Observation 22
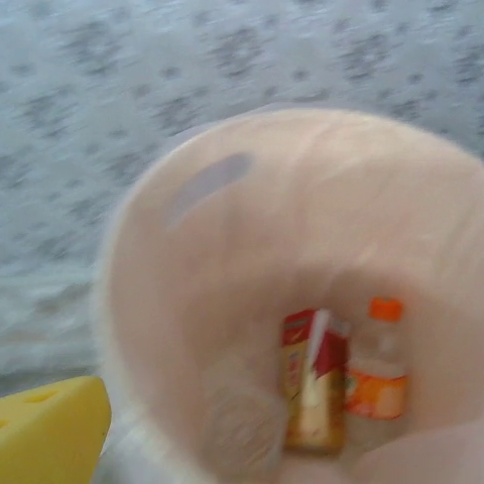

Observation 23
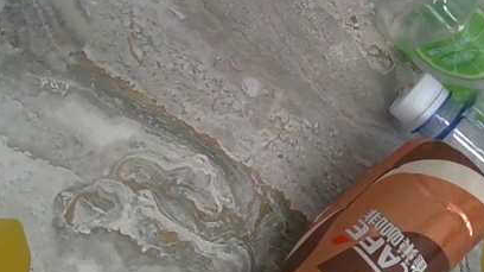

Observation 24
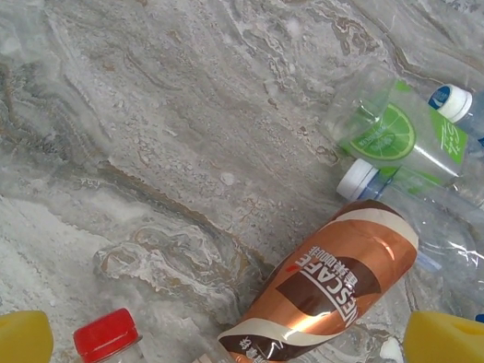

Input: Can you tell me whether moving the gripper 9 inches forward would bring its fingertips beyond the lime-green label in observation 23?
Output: Yes.
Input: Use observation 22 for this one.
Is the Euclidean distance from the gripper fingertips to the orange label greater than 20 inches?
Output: No.
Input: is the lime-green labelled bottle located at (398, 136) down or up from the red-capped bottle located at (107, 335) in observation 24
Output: Up.
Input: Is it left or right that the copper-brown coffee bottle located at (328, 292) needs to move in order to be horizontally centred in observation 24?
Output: Left.
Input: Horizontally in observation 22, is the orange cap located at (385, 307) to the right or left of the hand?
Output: Right.
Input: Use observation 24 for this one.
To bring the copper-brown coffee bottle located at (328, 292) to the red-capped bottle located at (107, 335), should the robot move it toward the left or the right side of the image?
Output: Left.
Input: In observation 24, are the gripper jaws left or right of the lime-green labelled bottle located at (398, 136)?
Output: Left.
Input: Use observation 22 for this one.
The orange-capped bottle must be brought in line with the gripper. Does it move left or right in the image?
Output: Left.
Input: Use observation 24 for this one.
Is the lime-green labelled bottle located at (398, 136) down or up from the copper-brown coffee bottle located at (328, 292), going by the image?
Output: Up.
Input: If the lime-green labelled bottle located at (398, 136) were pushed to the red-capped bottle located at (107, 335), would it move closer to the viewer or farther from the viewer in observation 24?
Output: Closer.
